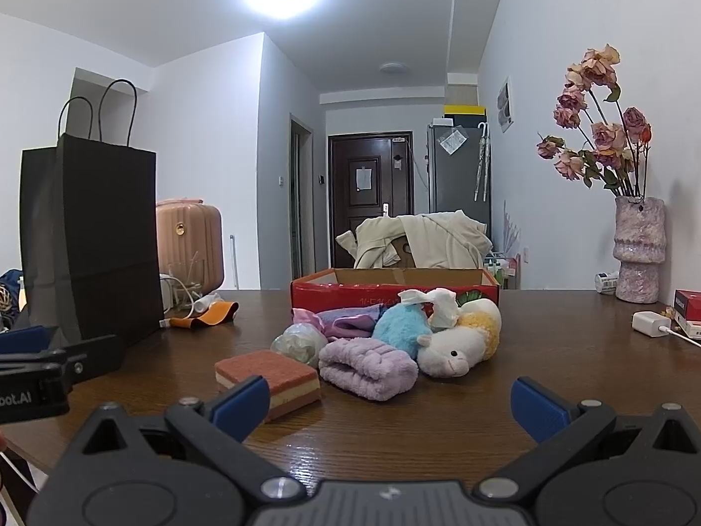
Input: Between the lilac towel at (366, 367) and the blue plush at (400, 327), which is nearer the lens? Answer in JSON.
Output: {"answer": "lilac towel"}
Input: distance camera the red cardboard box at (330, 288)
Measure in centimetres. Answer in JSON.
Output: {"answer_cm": 57.2}
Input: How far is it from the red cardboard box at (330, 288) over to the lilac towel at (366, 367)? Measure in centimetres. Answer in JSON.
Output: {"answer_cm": 24.7}
